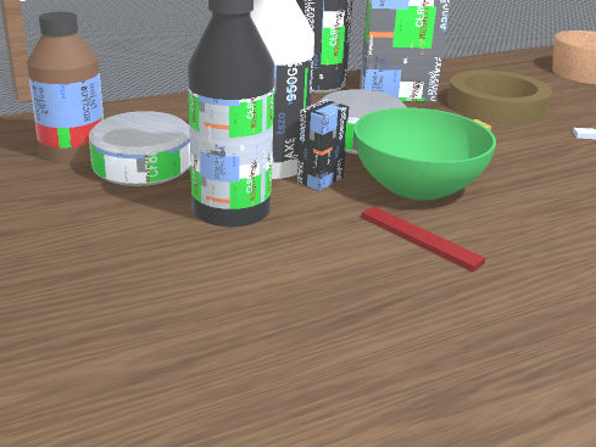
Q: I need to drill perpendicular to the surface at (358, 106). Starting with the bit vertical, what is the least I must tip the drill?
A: 0 degrees
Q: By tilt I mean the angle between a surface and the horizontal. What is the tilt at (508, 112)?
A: 90 degrees
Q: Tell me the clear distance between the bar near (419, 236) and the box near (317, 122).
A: 4.9 cm
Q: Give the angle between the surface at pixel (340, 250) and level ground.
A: 0 degrees
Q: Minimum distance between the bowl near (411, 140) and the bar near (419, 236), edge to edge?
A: 2.2 cm
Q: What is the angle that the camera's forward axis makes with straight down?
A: 59 degrees
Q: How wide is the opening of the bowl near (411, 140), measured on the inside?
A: 10.6 cm
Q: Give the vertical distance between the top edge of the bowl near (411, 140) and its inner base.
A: 4.4 cm
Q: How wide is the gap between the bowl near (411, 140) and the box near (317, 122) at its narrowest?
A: 0.5 cm
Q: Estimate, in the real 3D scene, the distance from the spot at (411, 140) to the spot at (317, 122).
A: 11.1 cm
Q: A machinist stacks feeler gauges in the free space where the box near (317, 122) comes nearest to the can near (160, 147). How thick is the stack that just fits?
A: 9.2 cm
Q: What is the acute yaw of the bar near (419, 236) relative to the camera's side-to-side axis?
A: 44 degrees
